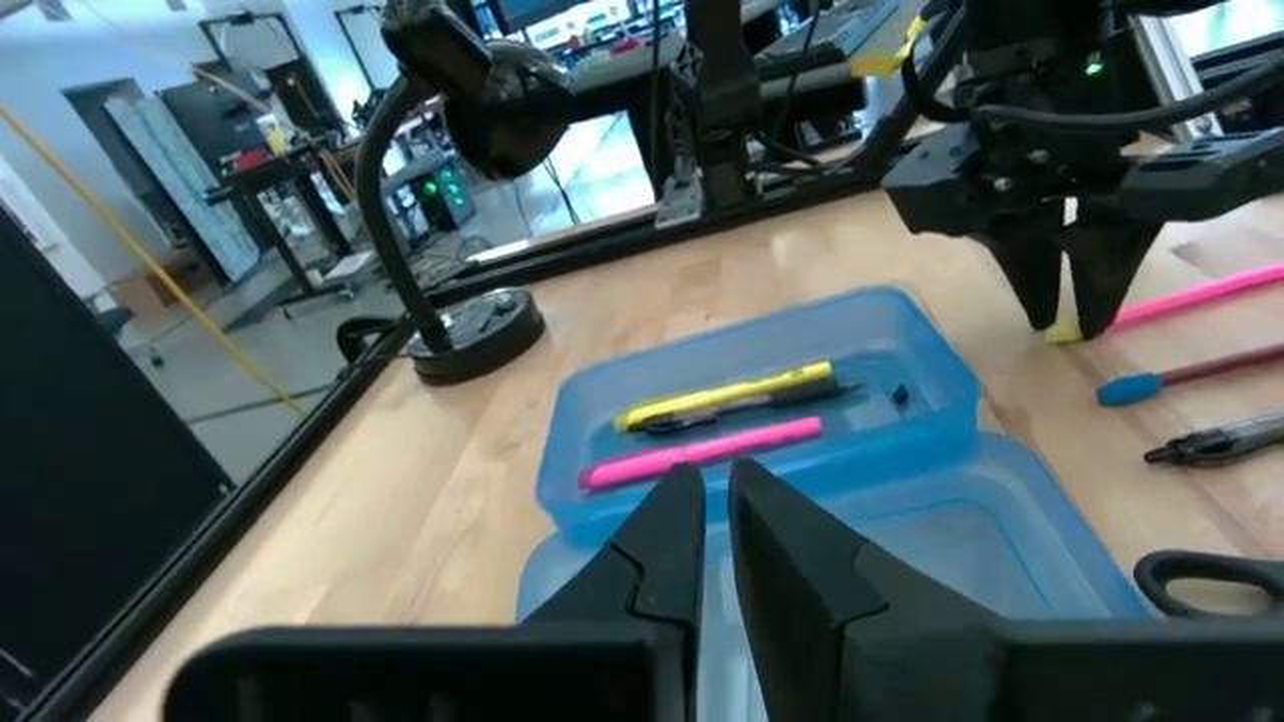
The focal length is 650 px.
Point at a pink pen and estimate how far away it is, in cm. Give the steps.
Position in the image: (634, 468)
Endpoints: (581, 481), (821, 421)
Size in pixels = √((821 − 581)² + (481 − 421)²) = 247 px
Actual size ≈ 13.7 cm
Distance = focal length × actual size ÷ size in pixels = 650 × 13.7 ÷ 247 = 36.1 cm
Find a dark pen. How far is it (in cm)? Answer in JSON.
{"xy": [1210, 448], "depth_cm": 26.0}
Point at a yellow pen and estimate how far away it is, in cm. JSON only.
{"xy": [703, 400], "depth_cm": 39.7}
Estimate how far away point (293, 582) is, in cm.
40.3
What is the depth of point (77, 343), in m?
2.02
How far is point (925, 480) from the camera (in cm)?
28.4
